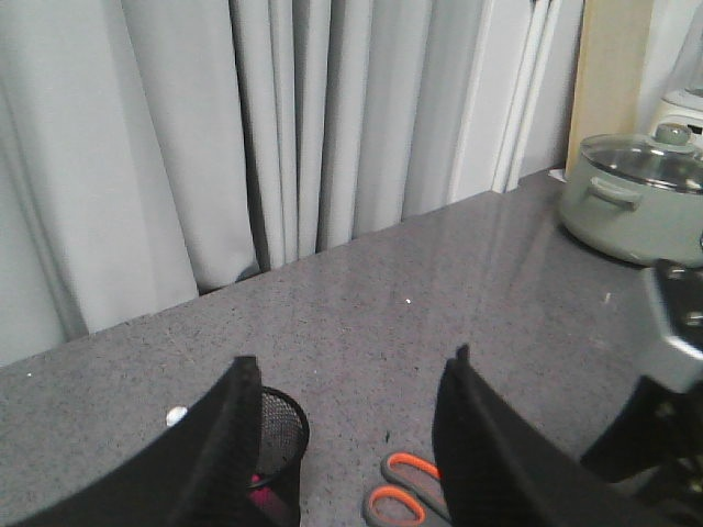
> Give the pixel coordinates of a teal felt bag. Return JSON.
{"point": null}
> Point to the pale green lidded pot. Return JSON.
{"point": [632, 198]}
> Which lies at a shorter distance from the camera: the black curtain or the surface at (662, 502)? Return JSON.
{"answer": null}
